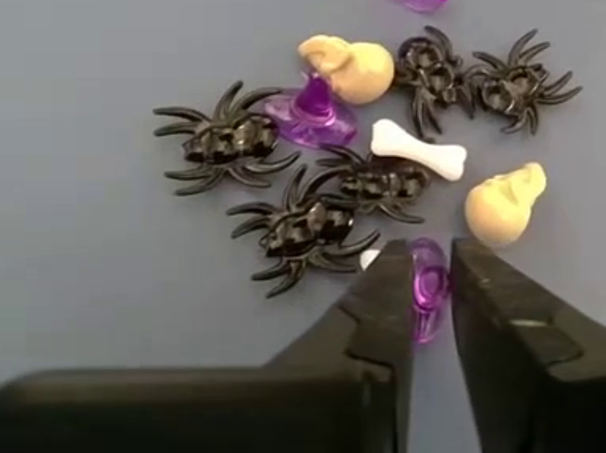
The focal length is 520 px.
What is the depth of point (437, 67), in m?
0.140
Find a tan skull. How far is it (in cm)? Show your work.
Position in the image: (505, 205)
Edges: (466, 224), (540, 195)
Apparent span = √((540 − 466)² + (224 − 195)²) = 79 px
Real span ≈ 1.9 cm
Depth = focal length × real span / apparent span = 520 × 1.9 / 79 = 12.5 cm
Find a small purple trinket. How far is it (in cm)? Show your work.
Position in the image: (429, 289)
Edges: (428, 237), (433, 335)
Apparent span = √((433 − 428)² + (335 − 237)²) = 98 px
Real span ≈ 2.3 cm
Depth = focal length × real span / apparent span = 520 × 2.3 / 98 = 12.2 cm
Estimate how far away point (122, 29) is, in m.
0.129
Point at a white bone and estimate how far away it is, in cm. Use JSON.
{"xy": [416, 148], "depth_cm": 12.8}
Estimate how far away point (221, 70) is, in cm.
13.0
